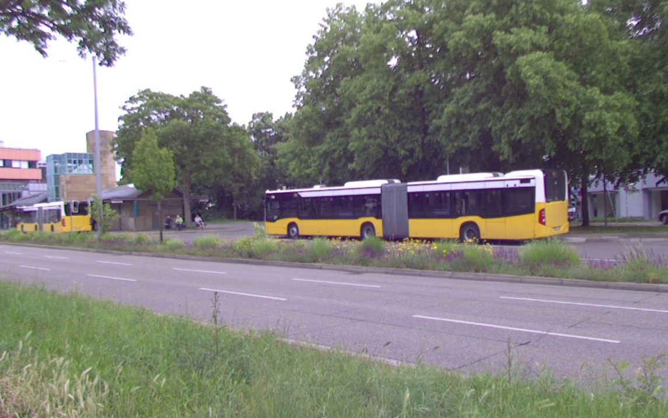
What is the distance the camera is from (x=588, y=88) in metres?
25.3

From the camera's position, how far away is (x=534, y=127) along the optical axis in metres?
25.9

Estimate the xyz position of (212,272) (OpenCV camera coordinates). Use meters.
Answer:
(-3.90, 1.97, 18.54)

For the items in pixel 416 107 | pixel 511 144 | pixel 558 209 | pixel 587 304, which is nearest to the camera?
pixel 587 304

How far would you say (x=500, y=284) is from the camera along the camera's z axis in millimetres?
14106

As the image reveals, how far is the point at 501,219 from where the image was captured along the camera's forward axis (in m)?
24.5

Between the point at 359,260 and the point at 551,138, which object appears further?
the point at 551,138

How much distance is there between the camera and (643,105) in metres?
26.6

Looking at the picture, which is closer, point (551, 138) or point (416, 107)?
point (551, 138)

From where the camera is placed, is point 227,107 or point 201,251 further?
point 227,107

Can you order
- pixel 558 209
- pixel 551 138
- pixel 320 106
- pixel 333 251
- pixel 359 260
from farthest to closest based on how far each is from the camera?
pixel 320 106
pixel 551 138
pixel 558 209
pixel 333 251
pixel 359 260

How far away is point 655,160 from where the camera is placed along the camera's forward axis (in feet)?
94.9

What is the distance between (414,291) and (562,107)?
1536cm

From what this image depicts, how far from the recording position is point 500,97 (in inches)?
1115

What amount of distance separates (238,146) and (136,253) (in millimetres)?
28482

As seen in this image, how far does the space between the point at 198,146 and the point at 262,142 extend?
78.5 feet

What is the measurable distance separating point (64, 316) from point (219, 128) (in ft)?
140

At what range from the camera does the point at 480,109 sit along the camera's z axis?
90.5 ft

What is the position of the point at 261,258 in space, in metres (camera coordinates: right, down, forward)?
(-2.71, 1.79, 21.53)

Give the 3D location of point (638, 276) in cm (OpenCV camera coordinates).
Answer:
(672, 144, 1291)

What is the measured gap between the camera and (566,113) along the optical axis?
2438 centimetres

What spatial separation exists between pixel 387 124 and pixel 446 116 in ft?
15.1

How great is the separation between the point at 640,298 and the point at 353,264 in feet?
31.5
